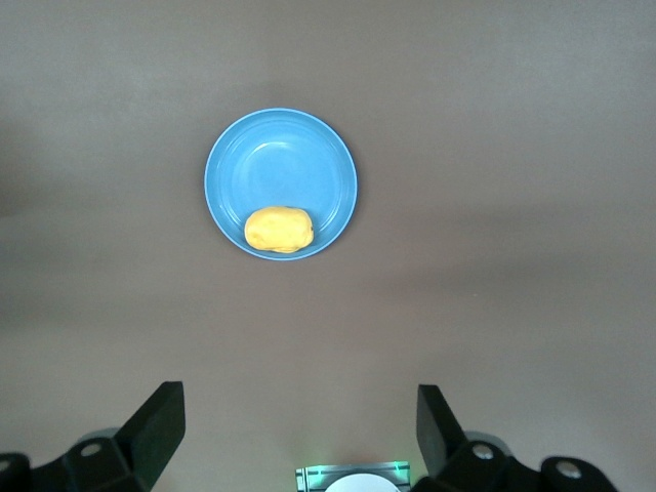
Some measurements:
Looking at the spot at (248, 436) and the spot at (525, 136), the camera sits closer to the spot at (525, 136).
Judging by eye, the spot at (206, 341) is 59 cm from the camera.
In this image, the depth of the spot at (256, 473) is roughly 65 cm.
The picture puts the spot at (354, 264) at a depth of 57 cm.
